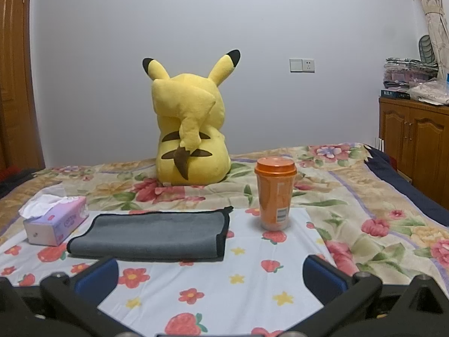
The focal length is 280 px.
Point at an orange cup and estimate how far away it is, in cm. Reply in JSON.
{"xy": [276, 173], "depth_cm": 50.4}
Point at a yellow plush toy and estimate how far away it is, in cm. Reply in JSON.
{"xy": [188, 103], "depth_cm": 78.5}
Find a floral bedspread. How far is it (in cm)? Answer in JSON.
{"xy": [371, 228], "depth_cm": 55.2}
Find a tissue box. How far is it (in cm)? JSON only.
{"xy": [48, 230], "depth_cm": 51.0}
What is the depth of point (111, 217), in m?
0.626
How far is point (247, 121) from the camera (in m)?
1.831
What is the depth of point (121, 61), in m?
1.708
